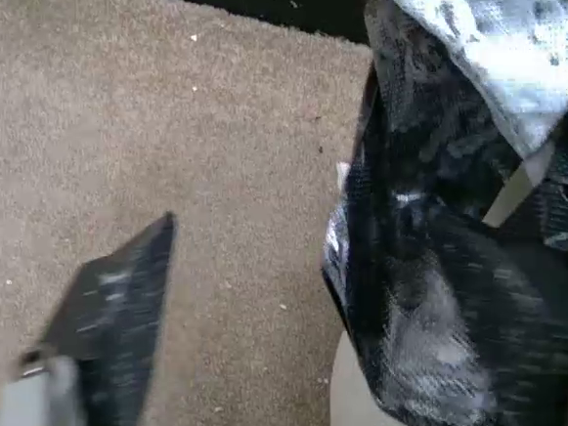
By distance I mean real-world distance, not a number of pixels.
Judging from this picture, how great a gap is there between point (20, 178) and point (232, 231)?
189mm

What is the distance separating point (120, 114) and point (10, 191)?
115 mm

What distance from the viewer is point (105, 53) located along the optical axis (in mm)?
499

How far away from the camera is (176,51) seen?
1.717 ft

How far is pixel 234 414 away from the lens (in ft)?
1.16

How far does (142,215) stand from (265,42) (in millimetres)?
233

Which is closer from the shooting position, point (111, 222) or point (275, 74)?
point (111, 222)

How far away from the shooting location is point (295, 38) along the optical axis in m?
0.57

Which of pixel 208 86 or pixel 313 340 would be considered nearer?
pixel 313 340

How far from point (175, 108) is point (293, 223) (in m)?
0.15

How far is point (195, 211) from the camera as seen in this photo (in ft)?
1.41

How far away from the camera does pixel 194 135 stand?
0.47 metres

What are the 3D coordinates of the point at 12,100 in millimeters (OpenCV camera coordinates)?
(-259, -81, 442)

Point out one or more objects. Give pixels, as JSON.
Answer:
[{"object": "bag", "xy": [444, 267]}]

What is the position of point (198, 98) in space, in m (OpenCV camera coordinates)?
(-0.089, -0.090, 0.496)

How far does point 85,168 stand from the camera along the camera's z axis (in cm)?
42.6

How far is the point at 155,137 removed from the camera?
46.0 cm
